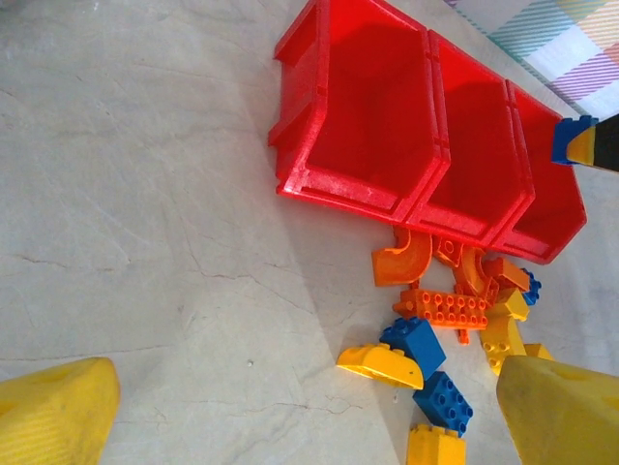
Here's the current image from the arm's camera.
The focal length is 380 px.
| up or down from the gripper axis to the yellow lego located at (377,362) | down |
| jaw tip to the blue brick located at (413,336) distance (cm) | 23.4 |
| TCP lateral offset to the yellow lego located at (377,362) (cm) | 5.4 right |
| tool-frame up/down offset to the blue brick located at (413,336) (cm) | 13.5 down |
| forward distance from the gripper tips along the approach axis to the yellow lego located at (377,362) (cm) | 14.1 |
